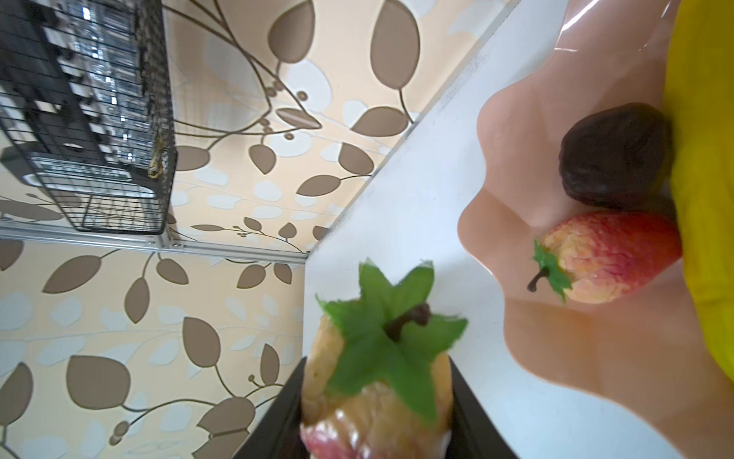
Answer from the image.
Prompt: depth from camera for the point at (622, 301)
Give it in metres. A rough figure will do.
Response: Roughly 0.16 metres from the viewpoint.

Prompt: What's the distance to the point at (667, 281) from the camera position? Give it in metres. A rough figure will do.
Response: Roughly 0.15 metres.

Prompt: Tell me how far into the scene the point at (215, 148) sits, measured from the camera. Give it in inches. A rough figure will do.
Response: Around 19 inches.

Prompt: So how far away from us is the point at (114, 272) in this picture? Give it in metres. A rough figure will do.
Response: Maybe 0.72 metres.

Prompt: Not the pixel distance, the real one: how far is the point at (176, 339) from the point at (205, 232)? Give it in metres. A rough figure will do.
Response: About 0.29 metres apart.

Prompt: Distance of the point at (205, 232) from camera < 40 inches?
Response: Yes

